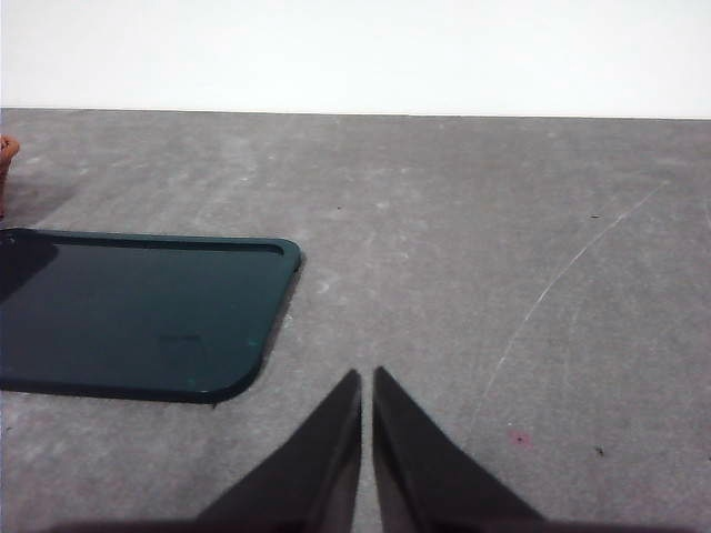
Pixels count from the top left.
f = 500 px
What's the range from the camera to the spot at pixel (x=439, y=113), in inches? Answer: I'd say 26.5 inches.
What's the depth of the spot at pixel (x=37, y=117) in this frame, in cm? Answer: I'd estimate 70.6 centimeters.
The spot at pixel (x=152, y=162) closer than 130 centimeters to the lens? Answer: yes
